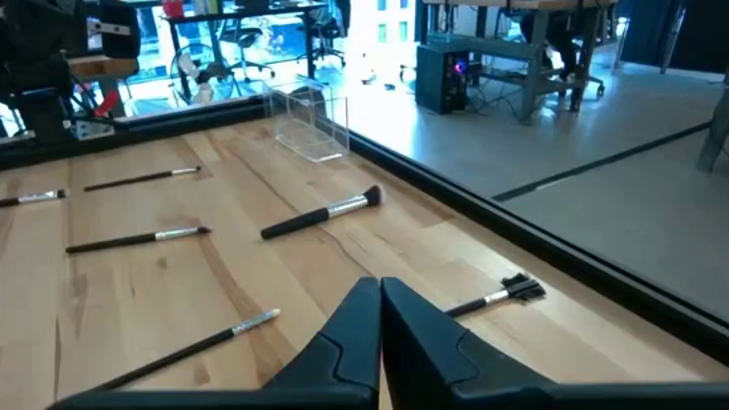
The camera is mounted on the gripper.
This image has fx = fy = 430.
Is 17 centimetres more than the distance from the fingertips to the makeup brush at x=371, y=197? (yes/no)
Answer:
No
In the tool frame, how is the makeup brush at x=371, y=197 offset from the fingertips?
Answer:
1.7 centimetres right, 7.5 centimetres down, 33.4 centimetres forward
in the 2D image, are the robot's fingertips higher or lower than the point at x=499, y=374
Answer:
Higher
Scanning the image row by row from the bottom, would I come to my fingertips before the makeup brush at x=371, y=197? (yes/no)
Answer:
Yes
